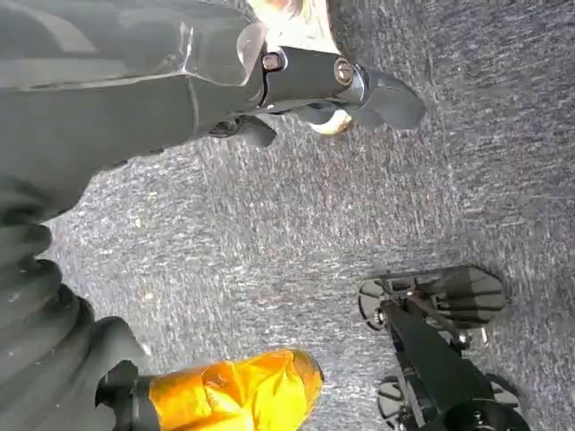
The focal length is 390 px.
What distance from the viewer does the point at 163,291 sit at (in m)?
0.931

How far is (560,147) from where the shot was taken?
19.79 inches

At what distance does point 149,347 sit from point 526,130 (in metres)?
0.940

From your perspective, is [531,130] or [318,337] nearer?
[531,130]

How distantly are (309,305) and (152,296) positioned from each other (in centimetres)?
42.2

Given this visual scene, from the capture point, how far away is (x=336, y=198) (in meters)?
0.682

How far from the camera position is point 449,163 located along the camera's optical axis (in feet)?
1.896

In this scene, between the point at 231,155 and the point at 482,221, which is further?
the point at 231,155

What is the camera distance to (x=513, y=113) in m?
0.525

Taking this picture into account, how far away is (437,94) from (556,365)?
17.73 inches

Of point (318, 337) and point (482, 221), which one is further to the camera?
point (318, 337)

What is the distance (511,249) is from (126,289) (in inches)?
34.32

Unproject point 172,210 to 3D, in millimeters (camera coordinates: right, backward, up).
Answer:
(-252, -879, 11)

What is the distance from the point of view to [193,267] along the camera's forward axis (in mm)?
873

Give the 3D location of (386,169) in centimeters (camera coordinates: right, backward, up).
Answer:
(16.6, -62.9, 7.7)

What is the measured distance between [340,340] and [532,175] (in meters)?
0.436

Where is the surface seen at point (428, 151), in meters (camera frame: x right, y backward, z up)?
(0.223, -0.592, 0.102)

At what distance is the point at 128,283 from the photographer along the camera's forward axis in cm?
98.6

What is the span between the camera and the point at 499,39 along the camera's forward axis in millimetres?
522

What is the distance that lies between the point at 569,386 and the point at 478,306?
0.176 meters

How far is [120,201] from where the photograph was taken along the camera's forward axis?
959mm
